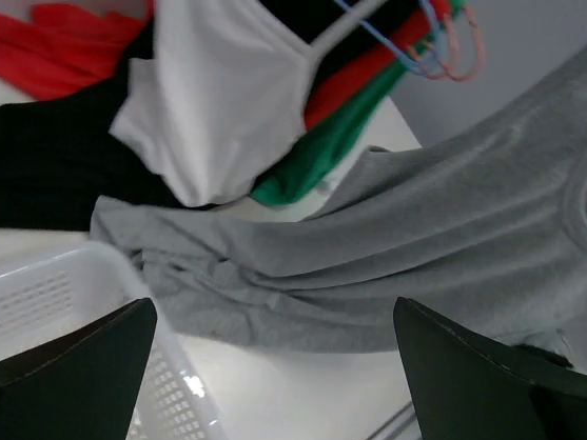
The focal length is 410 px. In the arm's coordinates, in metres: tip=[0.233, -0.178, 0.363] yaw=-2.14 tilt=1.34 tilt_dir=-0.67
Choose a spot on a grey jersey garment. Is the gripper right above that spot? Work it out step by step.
Grey jersey garment: pixel (451, 225)
Spot straight below the gripper: (151, 396)
Offset right in the image ≈ 0.205 m
Offset up in the image ≈ 0.129 m
Image right, in the arm's axes = (cos(yaw), sin(yaw)) = (cos(-2.14), sin(-2.14)) = (-0.539, -0.842)
Image up, in the arm's axes = (-sin(yaw), cos(yaw)) = (0.842, -0.539)
Move = offset right × image right + offset up × image up = 0.205 × (-0.539, -0.842) + 0.129 × (0.842, -0.539) = (-0.002, -0.242) m
Goal = tip + move = (0.233, -0.178) + (-0.002, -0.242) = (0.231, -0.420) m
Length of the move = √((-0.002)² + (-0.242)²) = 0.242 m
Lined up (within 0.02 m)? 0.242 ≥ 0.02, so no
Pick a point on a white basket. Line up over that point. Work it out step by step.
White basket: pixel (4, 313)
Spot straight below the gripper: (151, 396)
Offset right in the image ≈ -0.142 m
Offset up in the image ≈ 0.065 m
Image right, in the arm's axes = (cos(yaw), sin(yaw)) = (cos(-2.14), sin(-2.14)) = (-0.539, -0.842)
Image up, in the arm's axes = (-sin(yaw), cos(yaw)) = (0.842, -0.539)
Move = offset right × image right + offset up × image up = -0.142 × (-0.539, -0.842) + 0.065 × (0.842, -0.539) = (0.131, 0.085) m
Goal = tip + move = (0.233, -0.178) + (0.131, 0.085) = (0.364, -0.093) m
Length of the move = √(0.131² + 0.085²) = 0.156 m
Lined up before moving (within 0.02 m)? 0.156 ≥ 0.02, so no
